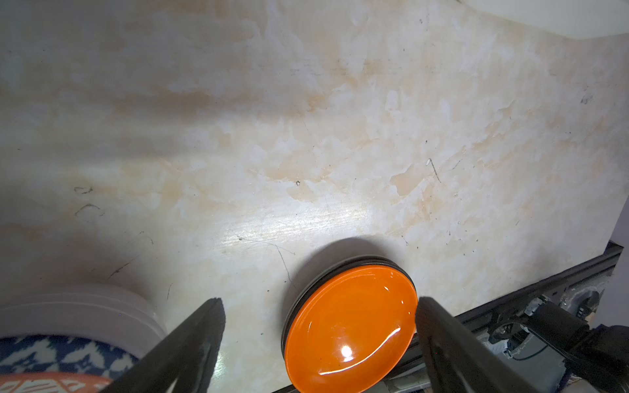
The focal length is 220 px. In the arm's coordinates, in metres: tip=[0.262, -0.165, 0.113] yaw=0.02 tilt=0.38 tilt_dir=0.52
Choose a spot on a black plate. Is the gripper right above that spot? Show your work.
Black plate: at (357, 262)
Spot straight below the gripper: (273, 216)
Error right in the picture ≈ 0.074 m
Error up in the picture ≈ -0.047 m
Picture right, in the arm's axes = (cos(yaw), sin(yaw)) = (cos(0.02), sin(0.02)) = (1.000, 0.020)
Picture up, in the arm's axes = (-sin(yaw), cos(yaw)) = (-0.020, 1.000)
Move = error right · picture right + error up · picture up = 0.074 · (1.000, 0.020) + (-0.047) · (-0.020, 1.000) = (0.075, -0.046) m
New position = tip + move = (0.262, -0.165) + (0.075, -0.046) = (0.337, -0.211) m
Distance to move = √(0.075² + (-0.046)²) = 0.088 m
Lined up (within 0.02 m)? 0.088 ≥ 0.02, so no
